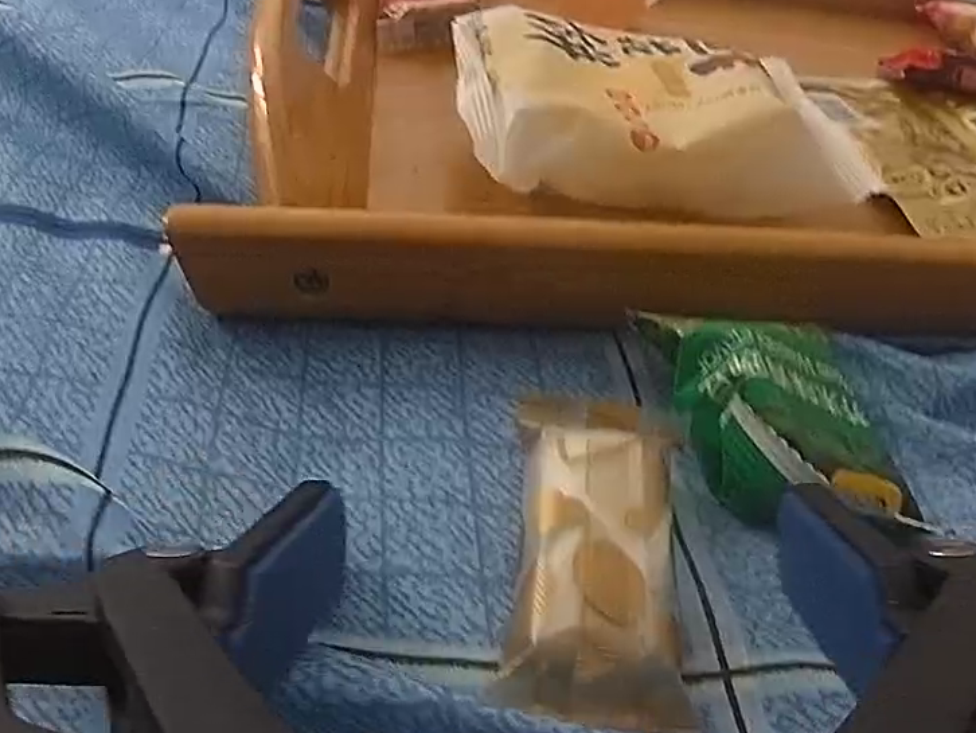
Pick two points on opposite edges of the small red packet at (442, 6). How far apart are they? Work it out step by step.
Actual size ≈ 3.5 cm
Endpoints: (379, 12), (478, 3)
Size in the image = √((478 - 379)² + (12 - 3)²) = 99 px
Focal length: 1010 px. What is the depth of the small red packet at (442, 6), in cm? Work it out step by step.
Distance = focal length × actual size / size in the image = 1010 × 3.5 / 99 = 35.7 cm
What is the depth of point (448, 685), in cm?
14.1
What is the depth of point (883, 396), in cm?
21.2
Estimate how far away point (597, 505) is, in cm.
16.5
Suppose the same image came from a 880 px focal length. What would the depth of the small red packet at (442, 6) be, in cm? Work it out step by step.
Distance = focal length × actual size / size in the image = 880 × 3.5 / 99 = 31.1 cm
